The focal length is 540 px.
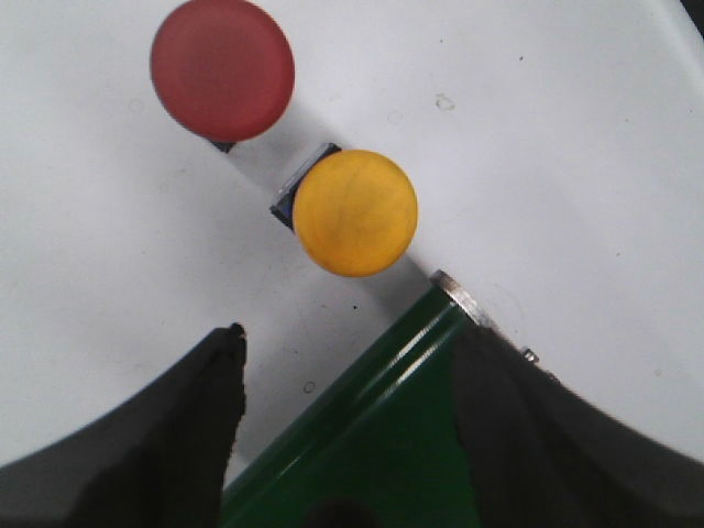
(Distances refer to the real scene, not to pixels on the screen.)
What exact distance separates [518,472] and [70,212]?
0.629ft

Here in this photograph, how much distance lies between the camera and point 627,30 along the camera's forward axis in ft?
0.822

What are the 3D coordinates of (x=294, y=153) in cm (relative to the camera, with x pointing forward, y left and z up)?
(22.7, 2.5, 3.6)

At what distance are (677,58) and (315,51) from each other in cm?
17.3

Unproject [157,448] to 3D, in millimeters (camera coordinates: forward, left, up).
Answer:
(77, 28, -29)

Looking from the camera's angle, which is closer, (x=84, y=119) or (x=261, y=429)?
(x=84, y=119)

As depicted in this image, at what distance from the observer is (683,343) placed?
11.17 inches

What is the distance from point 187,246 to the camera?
8.80 inches

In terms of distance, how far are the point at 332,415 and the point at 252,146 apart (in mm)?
112

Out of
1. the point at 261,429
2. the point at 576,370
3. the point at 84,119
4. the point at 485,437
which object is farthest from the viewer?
the point at 576,370

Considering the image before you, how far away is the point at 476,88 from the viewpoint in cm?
24.0

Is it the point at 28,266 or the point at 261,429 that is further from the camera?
the point at 261,429

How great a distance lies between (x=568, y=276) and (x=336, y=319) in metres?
0.116

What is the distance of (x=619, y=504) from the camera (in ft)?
0.204

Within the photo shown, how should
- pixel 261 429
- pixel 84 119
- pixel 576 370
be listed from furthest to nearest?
pixel 576 370 → pixel 261 429 → pixel 84 119

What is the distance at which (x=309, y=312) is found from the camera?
0.239m

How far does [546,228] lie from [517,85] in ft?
0.222

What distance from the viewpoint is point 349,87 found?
22.8 cm

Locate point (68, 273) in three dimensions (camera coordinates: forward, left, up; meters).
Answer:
(0.216, 0.113, -0.013)

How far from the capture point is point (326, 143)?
0.749ft

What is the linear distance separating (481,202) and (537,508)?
0.181 m

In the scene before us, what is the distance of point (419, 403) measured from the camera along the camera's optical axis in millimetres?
177
